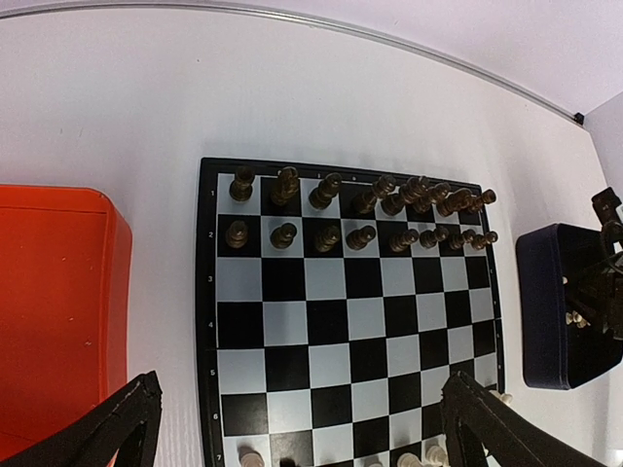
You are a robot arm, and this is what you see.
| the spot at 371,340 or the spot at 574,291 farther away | The spot at 574,291 |
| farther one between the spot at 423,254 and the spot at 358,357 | The spot at 423,254 |
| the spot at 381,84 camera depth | 342 mm |
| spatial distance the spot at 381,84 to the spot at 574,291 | 329 mm |
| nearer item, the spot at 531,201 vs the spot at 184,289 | The spot at 184,289 |
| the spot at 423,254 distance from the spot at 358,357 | 106 mm |
